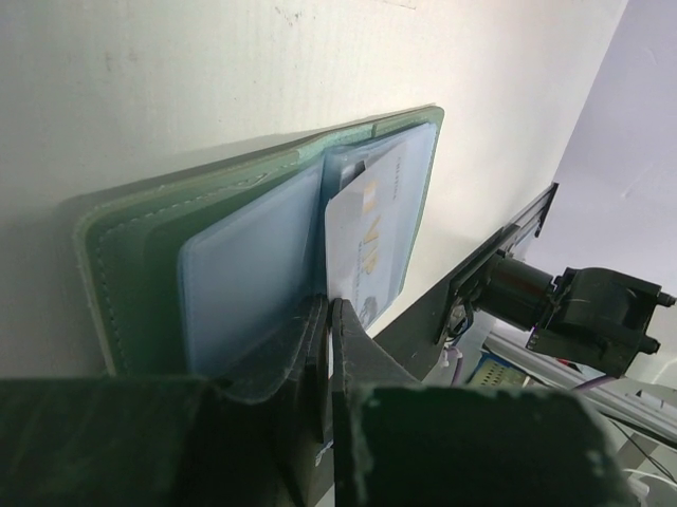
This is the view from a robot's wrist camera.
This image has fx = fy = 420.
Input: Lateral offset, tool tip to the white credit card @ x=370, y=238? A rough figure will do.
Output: It's 15 millimeters right.
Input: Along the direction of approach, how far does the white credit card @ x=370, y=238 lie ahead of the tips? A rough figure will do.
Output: Around 21 millimeters to go.
